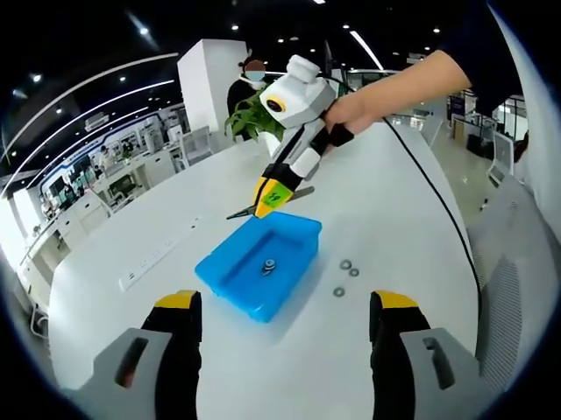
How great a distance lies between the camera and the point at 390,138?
0.881m

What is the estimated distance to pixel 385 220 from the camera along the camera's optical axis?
33.0cm

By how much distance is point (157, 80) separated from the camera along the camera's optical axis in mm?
2996

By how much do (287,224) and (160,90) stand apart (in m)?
5.836

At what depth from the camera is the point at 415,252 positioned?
250 mm

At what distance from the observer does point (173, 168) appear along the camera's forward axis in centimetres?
217.7

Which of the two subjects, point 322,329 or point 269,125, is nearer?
point 322,329

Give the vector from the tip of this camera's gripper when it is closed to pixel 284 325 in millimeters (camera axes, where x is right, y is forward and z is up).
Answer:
(-4, 83, -83)

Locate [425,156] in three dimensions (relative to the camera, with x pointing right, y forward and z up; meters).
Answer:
(0.615, 0.610, 0.240)

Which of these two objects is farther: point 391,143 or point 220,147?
point 220,147

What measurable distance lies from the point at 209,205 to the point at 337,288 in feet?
1.322

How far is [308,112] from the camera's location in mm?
182

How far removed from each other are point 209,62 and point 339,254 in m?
3.419

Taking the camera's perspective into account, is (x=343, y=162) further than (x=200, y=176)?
No

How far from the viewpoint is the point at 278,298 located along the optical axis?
8.35 inches

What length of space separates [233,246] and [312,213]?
0.182 meters

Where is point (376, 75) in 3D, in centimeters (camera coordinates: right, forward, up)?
(281.7, 402.5, 415.6)

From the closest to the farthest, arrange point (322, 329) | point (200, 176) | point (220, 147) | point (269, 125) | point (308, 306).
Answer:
point (322, 329)
point (308, 306)
point (269, 125)
point (200, 176)
point (220, 147)

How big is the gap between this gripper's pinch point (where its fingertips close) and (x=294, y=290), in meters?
0.138

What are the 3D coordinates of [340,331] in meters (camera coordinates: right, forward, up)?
(0.066, 0.179, -0.143)

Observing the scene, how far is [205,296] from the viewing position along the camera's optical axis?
246 millimetres

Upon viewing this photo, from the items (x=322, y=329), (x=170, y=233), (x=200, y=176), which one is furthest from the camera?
(x=200, y=176)

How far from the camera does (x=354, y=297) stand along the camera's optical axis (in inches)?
8.44

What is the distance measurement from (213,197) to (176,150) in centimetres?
234.5

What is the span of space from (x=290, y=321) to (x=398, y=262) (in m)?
0.185

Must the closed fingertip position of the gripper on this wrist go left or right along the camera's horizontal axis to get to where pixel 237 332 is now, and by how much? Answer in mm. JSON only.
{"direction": "left", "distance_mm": 63}

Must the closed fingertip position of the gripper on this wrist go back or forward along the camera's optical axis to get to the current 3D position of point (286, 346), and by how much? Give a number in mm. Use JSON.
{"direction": "forward", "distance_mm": 59}
